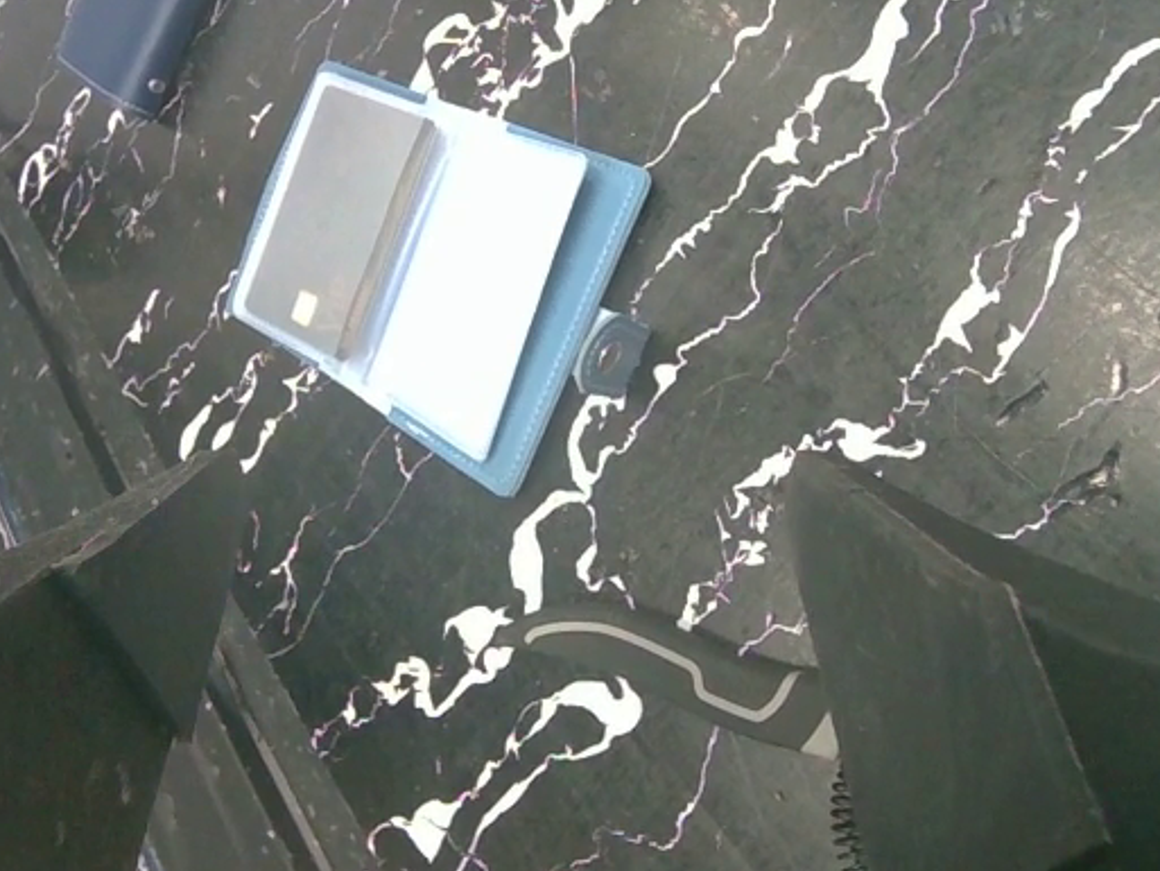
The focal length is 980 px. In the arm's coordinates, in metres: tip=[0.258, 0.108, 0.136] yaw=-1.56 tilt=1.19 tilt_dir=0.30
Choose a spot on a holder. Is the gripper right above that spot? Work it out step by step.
Holder: pixel (437, 279)
Going straight down, the gripper lands at: (769, 503)
Offset right in the picture ≈ -0.098 m
Offset up in the picture ≈ 0.073 m
Picture right, in the arm's axes = (cos(yaw), sin(yaw)) = (cos(-1.56), sin(-1.56)) = (0.011, -1.000)
Picture up, in the arm's axes = (-sin(yaw), cos(yaw)) = (1.000, 0.011)
Move = offset right × picture right + offset up × picture up = -0.098 × (0.011, -1.000) + 0.073 × (1.000, 0.011) = (0.072, 0.099) m
Goal = tip + move = (0.258, 0.108) + (0.072, 0.099) = (0.330, 0.207) m
Length of the move = √(0.072² + 0.099²) = 0.122 m
Lined up (within 0.02 m)? 0.122 ≥ 0.02, so no
